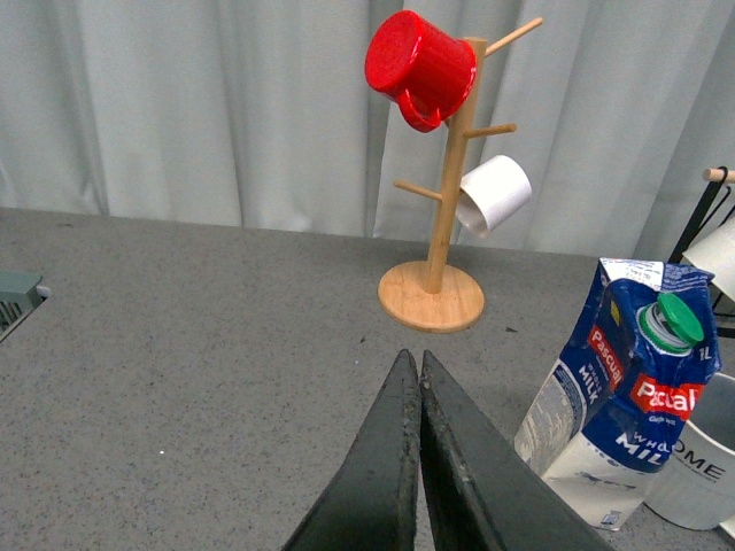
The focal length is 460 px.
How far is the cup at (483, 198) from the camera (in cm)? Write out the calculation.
Real span ~ 9.0 cm
Endpoints: (459, 220), (520, 167)
Span in pixels = sqrt((520 - 459)**2 + (220 - 167)**2) = 81 px
Depth = focal length * real span / span in pixels = 460 * 9.0 / 81 = 51.1 cm
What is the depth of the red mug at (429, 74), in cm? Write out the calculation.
Real span ~ 9.3 cm
Endpoints: (380, 26), (460, 104)
Span in pixels = sqrt((460 - 380)**2 + (104 - 26)**2) = 112 px
Depth = focal length * real span / span in pixels = 460 * 9.3 / 112 = 38.2 cm
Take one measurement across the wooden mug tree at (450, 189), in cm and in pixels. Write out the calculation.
Real span ~ 29.0 cm
Endpoints: (421, 330), (481, 40)
Span in pixels = sqrt((481 - 421)**2 + (330 - 40)**2) = 296 px
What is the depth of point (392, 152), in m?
0.584
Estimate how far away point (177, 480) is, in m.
0.351
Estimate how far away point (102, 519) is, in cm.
32.4
